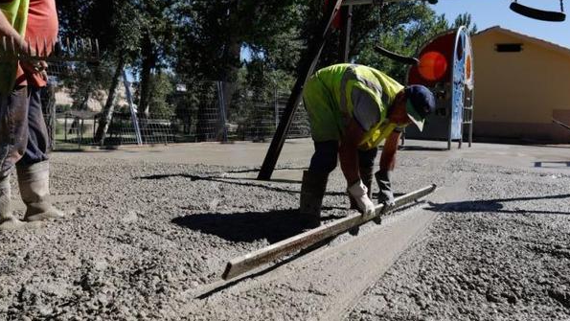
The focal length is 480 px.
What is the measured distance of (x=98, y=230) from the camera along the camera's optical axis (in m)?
3.06

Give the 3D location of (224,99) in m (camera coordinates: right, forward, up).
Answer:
(-1.65, 13.23, 1.69)

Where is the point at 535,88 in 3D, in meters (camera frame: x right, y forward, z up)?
(11.04, 20.81, 3.16)

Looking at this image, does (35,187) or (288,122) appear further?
(288,122)

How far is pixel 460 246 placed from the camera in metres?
3.04

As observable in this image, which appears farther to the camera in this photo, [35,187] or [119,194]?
[119,194]

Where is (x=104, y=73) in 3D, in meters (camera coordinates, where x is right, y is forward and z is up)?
(-5.46, 14.74, 2.66)

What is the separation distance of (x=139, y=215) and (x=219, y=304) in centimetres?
166

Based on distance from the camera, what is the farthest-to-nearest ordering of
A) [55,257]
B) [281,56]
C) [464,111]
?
1. [281,56]
2. [464,111]
3. [55,257]

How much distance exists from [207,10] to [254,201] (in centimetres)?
1748

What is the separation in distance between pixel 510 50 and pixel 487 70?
50.4 inches

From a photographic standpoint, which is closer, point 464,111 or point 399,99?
point 399,99

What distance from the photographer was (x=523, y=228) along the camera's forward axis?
3499 millimetres

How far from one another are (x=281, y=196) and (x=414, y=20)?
2709 centimetres

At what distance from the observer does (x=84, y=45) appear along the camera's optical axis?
9.19ft

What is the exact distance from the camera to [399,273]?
8.45 feet

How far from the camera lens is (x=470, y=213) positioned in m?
3.97

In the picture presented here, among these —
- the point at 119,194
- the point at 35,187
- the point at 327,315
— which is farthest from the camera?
the point at 119,194

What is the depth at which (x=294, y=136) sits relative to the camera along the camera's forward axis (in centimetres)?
1613

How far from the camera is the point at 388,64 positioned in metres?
28.2

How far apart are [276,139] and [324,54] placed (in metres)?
1.77

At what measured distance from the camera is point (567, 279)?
2.48 m

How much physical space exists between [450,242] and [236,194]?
2.13 m
